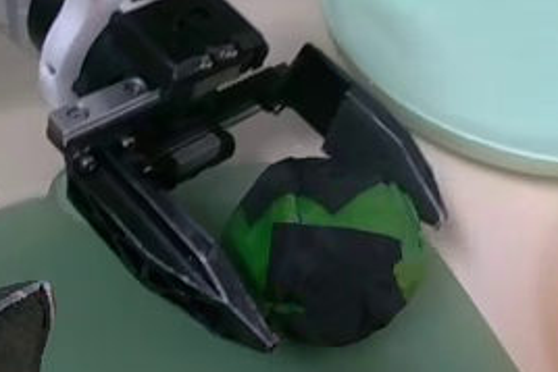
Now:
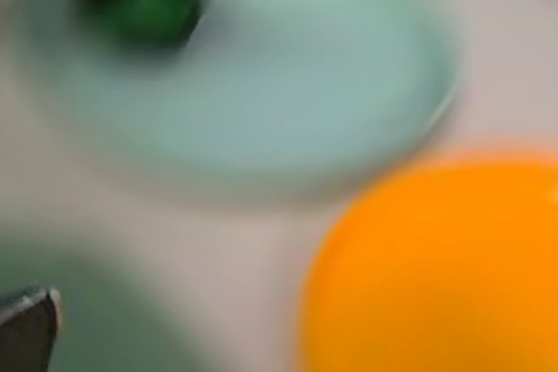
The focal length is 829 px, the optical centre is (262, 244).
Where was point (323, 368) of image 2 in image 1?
out of view
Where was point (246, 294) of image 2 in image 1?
[510, 257]
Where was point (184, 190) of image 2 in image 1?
[456, 150]
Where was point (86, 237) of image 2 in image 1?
hidden
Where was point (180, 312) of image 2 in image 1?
[448, 264]
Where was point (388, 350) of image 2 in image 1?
out of view
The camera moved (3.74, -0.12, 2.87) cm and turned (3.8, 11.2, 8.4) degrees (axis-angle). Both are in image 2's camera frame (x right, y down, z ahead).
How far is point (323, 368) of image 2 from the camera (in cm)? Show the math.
Match in image 1: out of view, so can't triangulate
Depth ≈ 25.9 cm
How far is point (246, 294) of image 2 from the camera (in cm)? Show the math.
Match in image 1: (510, 257)
Lens distortion: small
Without the rotation = (510, 257) rotated by (-3.8, -11.2, -8.4) degrees = (345, 287)
Parallax in x = 345 − 246 = 99 px
Pixels from centre = 345 − 262 = 83 px
Depth = (focal length × move right − pixels from centre × move ahead) / parallax = (829 × 3.74 − 83 × 2.87) / 99 = (3100.46 − 238.21) / 99 = 2862.25 / 99 = 28.9 cm
